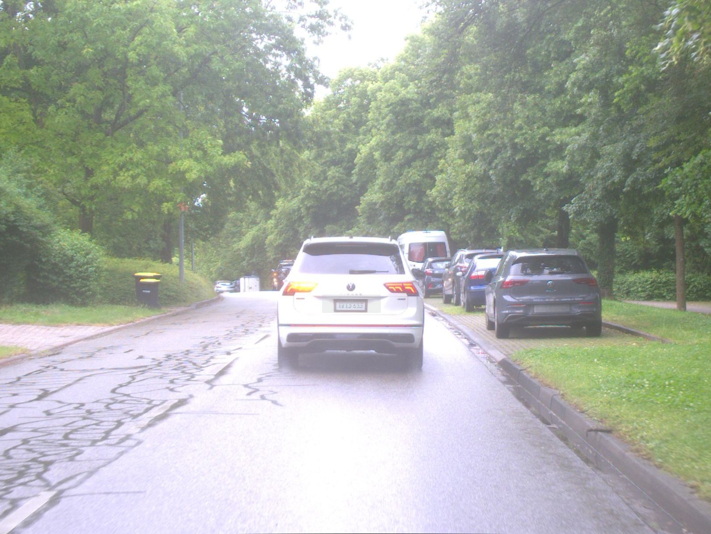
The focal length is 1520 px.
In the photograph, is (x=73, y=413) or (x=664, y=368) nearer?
(x=73, y=413)

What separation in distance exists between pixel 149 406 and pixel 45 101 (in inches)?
1574

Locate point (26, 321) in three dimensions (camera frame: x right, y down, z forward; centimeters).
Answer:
(-685, 112, 3178)

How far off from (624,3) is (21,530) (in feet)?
76.3

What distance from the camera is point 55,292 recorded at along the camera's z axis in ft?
126

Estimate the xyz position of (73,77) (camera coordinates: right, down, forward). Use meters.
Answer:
(-9.05, -6.06, 48.97)

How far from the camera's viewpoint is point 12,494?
9.56 m

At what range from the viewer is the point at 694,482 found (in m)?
8.92

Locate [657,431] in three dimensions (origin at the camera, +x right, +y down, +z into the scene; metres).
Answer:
(2.16, 1.17, 10.87)

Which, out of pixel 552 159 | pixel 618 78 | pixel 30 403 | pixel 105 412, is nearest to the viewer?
pixel 105 412

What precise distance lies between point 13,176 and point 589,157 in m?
15.9

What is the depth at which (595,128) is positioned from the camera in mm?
43340

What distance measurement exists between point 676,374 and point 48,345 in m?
13.0

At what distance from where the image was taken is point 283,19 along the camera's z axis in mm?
45376

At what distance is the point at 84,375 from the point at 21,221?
17.2 meters

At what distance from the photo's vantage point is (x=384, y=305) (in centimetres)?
1773

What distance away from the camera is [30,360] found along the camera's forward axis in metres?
22.8

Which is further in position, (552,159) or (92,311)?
(552,159)

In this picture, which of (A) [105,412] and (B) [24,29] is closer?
(A) [105,412]

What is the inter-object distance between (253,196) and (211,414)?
60254 millimetres

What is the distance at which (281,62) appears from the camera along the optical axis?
148ft

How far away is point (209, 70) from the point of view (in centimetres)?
4780

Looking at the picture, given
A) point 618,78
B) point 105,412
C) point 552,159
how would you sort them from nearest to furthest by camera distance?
point 105,412 < point 618,78 < point 552,159
